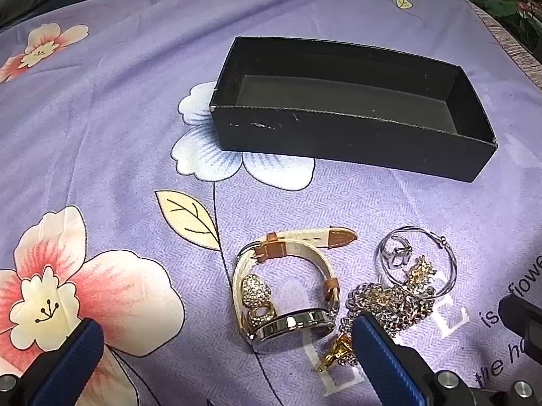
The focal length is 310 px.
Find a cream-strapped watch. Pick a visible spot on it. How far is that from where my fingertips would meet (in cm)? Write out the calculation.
Where the fingertips would meet: pixel (227, 309), depth ~ 13.1 cm
Cream-strapped watch: pixel (266, 329), depth ~ 13.5 cm
Ahead = object depth - fingertip depth = 13.5 - 13.1 = 0.4 cm
Right of the fingertips ~ 1.8 cm
Down from the fingertips ~ 1.1 cm
Straight-line distance = sqrt(ahead**2 + right**2 + down**2) = sqrt(0.4**2 + 1.8**2 + 1.1**2) = 2.1 cm
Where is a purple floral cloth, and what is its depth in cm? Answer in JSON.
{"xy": [59, 182], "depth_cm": 22.0}
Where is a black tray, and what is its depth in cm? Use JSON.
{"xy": [350, 103], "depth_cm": 22.3}
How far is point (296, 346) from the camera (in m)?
0.150
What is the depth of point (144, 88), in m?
0.259
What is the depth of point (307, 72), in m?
0.234
